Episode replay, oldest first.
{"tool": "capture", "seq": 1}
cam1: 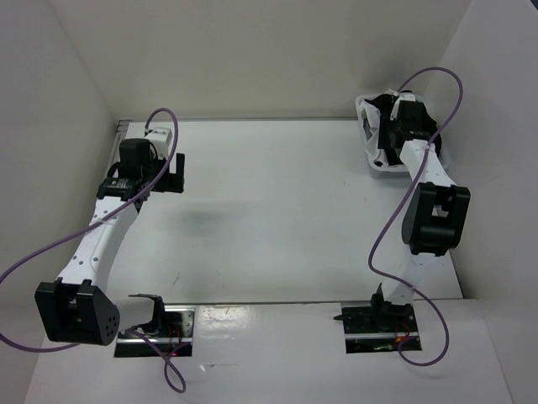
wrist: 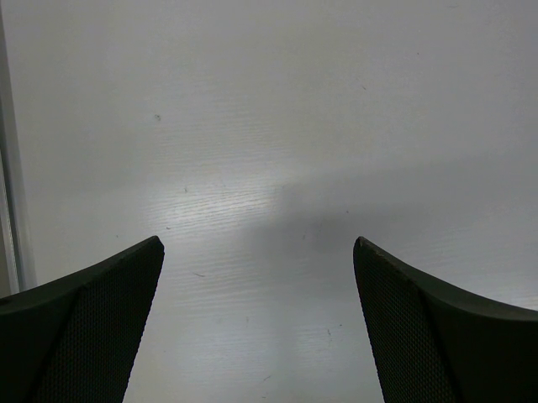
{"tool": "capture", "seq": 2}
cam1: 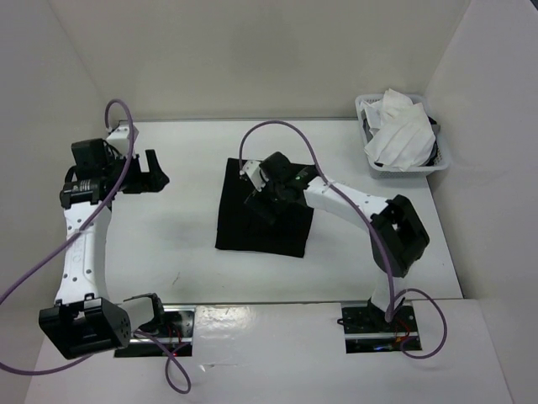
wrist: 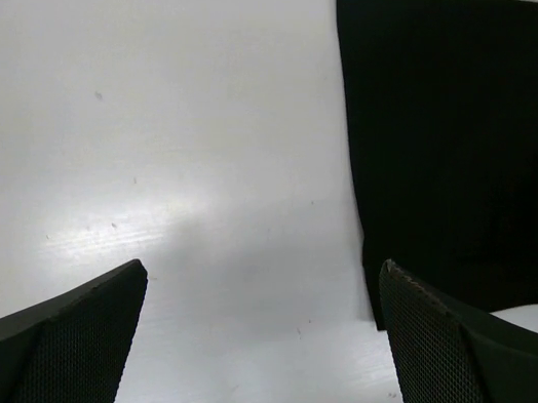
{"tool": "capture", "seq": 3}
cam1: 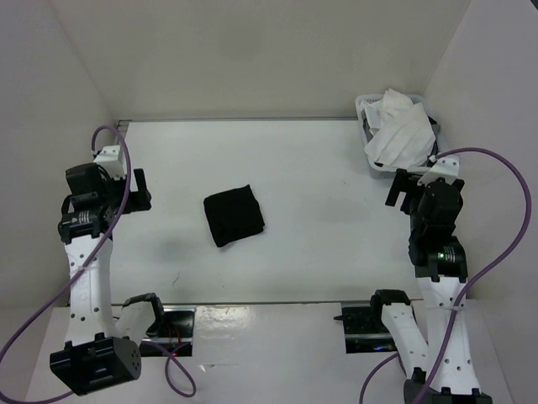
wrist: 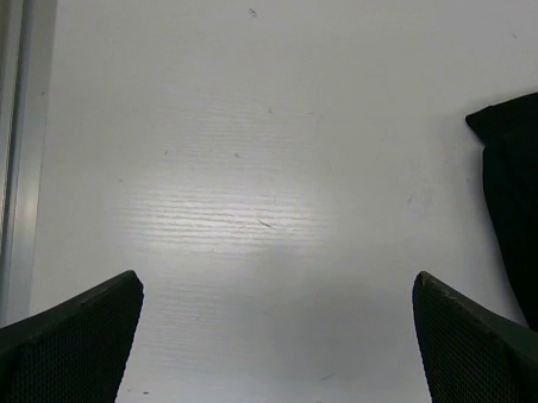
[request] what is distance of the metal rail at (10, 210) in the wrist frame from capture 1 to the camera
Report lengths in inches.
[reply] Approximately 14.3 in.
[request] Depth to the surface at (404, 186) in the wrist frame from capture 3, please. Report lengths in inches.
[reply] Approximately 14.3 in.
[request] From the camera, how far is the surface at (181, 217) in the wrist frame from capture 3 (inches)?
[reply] Approximately 14.3 in.
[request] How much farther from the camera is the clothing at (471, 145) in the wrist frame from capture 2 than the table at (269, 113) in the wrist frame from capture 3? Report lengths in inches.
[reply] 2.4 in.
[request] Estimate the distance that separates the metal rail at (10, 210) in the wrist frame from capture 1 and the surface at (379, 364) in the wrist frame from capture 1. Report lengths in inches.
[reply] Approximately 16.3 in.
